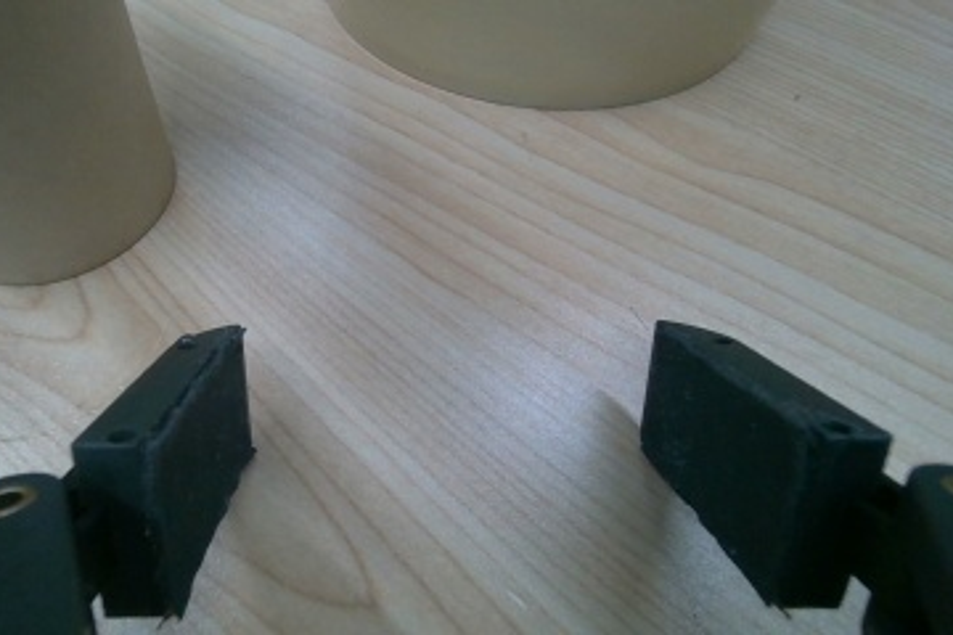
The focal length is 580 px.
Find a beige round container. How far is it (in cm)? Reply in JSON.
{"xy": [546, 54], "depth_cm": 13.3}
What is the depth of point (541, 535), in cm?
9.6
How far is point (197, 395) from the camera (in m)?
0.071
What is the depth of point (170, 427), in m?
0.064
